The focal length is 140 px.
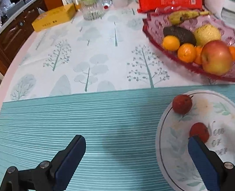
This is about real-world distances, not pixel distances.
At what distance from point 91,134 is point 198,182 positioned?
7.43 inches

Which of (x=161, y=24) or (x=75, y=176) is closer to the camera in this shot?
(x=75, y=176)

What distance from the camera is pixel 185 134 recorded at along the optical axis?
18.9 centimetres

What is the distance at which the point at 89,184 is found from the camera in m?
0.17

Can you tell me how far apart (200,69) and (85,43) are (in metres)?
0.29

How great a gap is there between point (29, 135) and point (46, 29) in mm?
434

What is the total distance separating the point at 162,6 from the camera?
1.225 feet

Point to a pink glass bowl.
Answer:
(154, 26)

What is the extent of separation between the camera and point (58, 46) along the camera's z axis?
359mm

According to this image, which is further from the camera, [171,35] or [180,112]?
[171,35]

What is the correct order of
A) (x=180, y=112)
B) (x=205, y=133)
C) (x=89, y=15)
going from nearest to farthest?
1. (x=205, y=133)
2. (x=180, y=112)
3. (x=89, y=15)

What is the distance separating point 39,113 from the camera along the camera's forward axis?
9.75 inches

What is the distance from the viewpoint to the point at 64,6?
0.46 meters

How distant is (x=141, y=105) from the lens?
227 mm

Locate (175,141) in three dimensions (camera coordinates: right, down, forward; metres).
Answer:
(0.088, 0.071, 0.187)

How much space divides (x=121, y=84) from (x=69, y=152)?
18.5 centimetres

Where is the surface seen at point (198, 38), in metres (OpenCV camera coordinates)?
(0.185, -0.138, 0.253)

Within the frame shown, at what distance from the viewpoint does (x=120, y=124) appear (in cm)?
21.5
